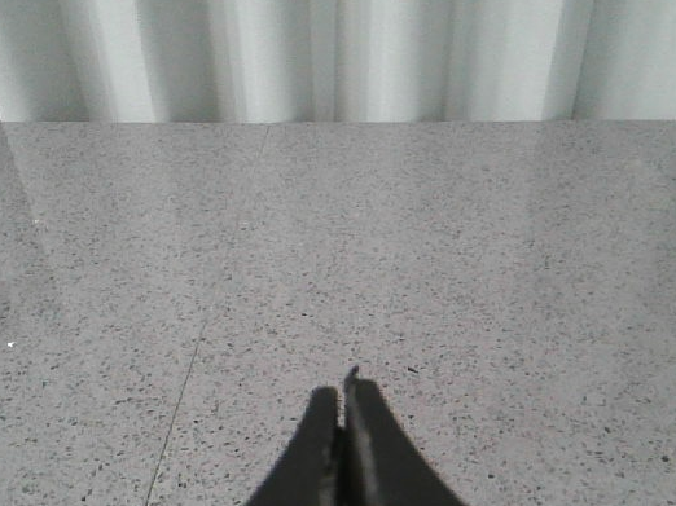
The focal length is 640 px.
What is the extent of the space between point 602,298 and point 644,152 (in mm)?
244

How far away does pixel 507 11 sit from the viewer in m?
0.609

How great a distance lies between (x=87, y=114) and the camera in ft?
2.292

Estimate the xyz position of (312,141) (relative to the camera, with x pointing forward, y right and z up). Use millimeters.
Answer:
(614, -24, 107)

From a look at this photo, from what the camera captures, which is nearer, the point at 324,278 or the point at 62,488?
the point at 62,488

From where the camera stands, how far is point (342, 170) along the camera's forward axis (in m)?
0.563

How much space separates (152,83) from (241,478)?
458mm

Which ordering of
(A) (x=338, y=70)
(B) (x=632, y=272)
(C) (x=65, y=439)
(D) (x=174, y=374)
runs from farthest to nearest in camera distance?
1. (A) (x=338, y=70)
2. (B) (x=632, y=272)
3. (D) (x=174, y=374)
4. (C) (x=65, y=439)

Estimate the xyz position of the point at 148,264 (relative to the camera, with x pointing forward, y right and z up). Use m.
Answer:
(0.441, -0.131, -0.008)

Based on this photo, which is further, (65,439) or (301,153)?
(301,153)

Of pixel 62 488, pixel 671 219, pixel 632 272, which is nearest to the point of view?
pixel 62 488

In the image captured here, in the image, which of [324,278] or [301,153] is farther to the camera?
[301,153]

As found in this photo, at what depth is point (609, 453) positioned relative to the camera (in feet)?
1.004

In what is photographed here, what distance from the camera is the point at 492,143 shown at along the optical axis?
607mm

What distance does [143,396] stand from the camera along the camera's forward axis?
1.108 feet

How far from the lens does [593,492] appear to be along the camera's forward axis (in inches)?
11.35

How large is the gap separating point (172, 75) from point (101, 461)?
0.445 meters

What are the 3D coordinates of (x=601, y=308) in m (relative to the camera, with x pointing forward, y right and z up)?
(0.397, 0.163, -0.034)

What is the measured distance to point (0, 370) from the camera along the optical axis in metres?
0.356

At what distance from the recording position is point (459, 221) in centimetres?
48.6

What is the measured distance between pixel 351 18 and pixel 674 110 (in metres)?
0.335

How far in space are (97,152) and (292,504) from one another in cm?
57.9

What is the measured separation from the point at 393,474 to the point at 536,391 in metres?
0.279
